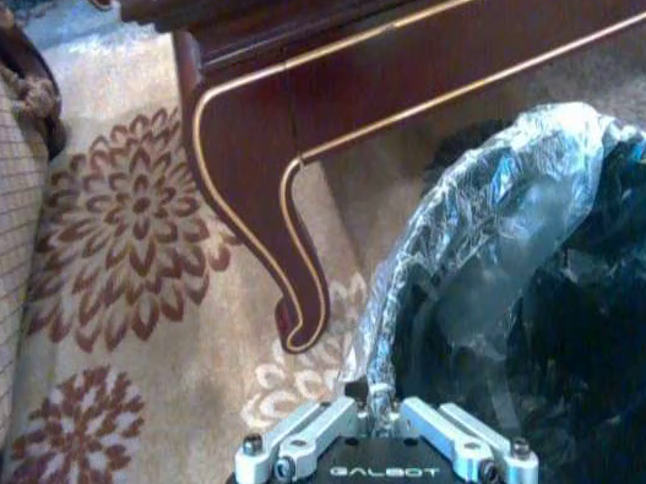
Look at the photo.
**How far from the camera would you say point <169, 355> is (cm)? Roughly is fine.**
77 centimeters

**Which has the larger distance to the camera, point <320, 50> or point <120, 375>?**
Point <120, 375>

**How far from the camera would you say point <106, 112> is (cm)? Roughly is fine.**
121 centimeters

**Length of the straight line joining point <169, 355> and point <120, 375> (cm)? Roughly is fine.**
9 centimeters

